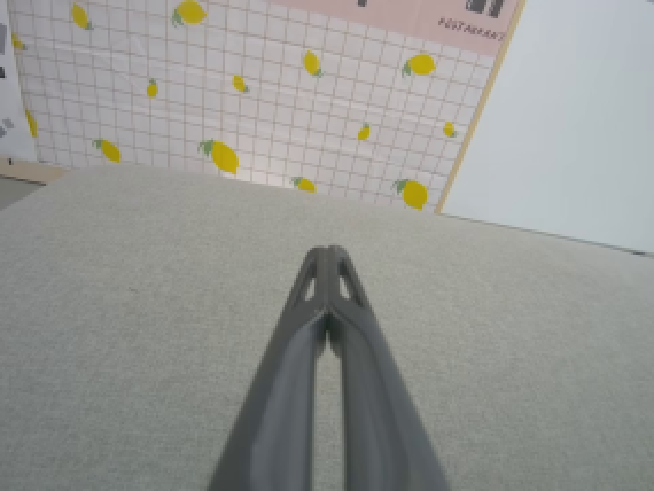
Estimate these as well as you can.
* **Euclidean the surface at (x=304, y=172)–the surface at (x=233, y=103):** 27 cm
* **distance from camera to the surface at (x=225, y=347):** 23 cm
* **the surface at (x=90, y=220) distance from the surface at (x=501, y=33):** 97 cm
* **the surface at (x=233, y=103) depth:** 87 cm
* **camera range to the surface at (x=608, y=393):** 27 cm
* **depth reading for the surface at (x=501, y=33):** 80 cm
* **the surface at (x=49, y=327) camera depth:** 22 cm
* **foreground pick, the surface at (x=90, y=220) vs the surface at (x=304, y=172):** the surface at (x=90, y=220)
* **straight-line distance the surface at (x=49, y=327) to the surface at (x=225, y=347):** 12 cm
